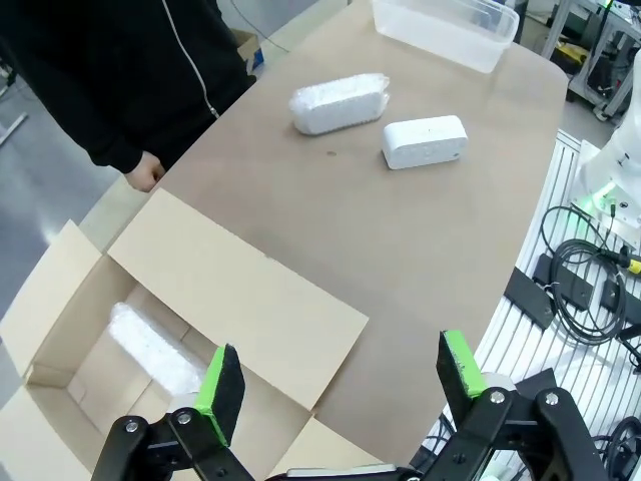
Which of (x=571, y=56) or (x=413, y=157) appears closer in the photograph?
(x=413, y=157)

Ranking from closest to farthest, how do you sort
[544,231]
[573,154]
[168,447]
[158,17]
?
[168,447] < [158,17] < [544,231] < [573,154]

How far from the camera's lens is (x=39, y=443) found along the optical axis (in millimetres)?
329

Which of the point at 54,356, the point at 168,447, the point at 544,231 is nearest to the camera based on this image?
the point at 168,447

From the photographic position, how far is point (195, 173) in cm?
61.7

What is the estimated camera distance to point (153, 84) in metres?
0.589

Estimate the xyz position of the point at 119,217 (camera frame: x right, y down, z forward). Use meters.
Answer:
(-1.032, -0.133, 1.681)

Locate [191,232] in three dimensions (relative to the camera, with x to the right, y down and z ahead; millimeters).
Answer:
(-164, -14, 448)

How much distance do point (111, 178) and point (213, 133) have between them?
1500mm

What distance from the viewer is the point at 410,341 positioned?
1.584 feet

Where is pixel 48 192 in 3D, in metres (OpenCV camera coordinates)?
(-1.687, -0.317, 1.802)

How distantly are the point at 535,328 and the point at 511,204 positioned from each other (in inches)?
10.02

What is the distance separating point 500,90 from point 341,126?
0.374 meters

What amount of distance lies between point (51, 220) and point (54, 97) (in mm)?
1660

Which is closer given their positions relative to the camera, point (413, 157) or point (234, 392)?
point (234, 392)

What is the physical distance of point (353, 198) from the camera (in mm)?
577

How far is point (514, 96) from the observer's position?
0.659 meters

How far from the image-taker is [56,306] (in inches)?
16.40

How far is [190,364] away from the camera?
0.408 meters

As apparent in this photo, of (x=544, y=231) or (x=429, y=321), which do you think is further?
(x=544, y=231)

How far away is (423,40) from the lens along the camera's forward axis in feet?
2.268

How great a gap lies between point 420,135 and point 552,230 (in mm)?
418

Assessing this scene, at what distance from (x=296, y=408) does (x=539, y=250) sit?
0.582 meters
